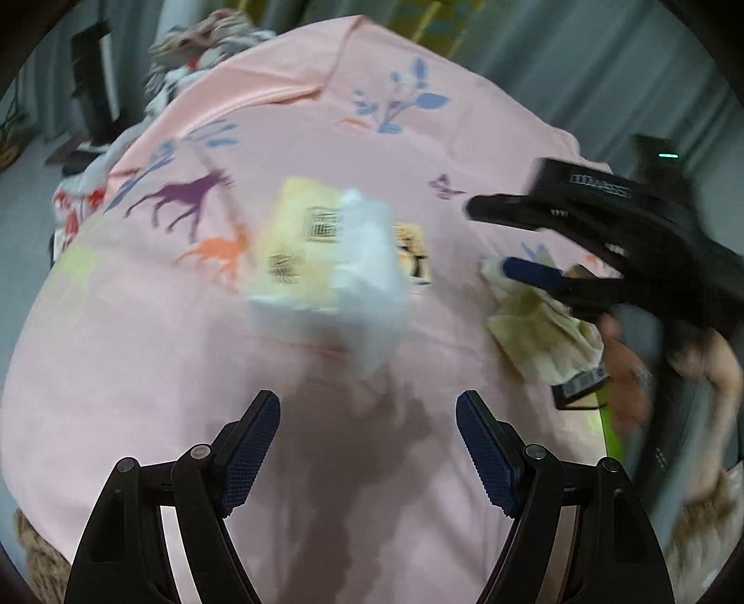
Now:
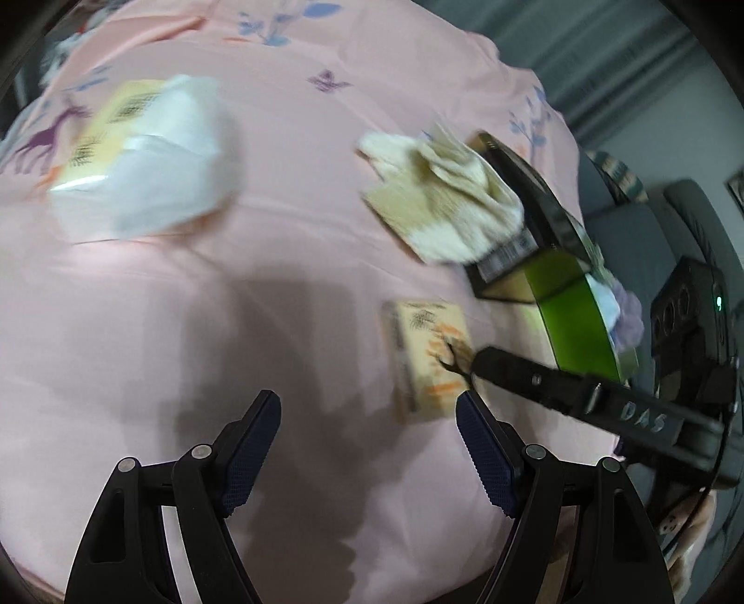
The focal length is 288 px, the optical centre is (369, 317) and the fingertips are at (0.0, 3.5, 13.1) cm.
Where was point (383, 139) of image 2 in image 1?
[500, 265]
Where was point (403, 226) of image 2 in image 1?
[515, 354]
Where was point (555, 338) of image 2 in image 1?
[609, 437]
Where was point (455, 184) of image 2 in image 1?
[557, 322]
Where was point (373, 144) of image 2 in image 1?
[492, 270]
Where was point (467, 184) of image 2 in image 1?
[566, 323]
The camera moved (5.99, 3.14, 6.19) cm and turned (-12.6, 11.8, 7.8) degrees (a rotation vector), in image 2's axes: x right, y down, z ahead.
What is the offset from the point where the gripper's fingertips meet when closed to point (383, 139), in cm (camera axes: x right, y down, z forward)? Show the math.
Match in image 1: (500, 265)
Lens distortion: too large to triangulate
Depth by eye ~ 24.5 cm
Right of the camera ~ 1.4 cm
Down from the camera ~ -17.6 cm
Offset = (right, down, depth) - fingertips = (1.4, -17.6, 24.5) - (0.0, 3.5, 13.1) = (1.4, -21.1, 11.4) cm
If I closed now, would that point be between the fingertips? no
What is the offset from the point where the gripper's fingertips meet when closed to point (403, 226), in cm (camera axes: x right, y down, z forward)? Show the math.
Match in image 1: (515, 354)
Lens distortion: too large to triangulate
Depth by eye ~ 20.7 cm
Right of the camera ~ 2.6 cm
Down from the camera ~ -6.8 cm
Offset = (right, down, depth) - fingertips = (2.6, -6.8, 20.7) - (0.0, 3.5, 13.1) = (2.6, -10.3, 7.6) cm
If I closed now, would that point be between the fingertips? no
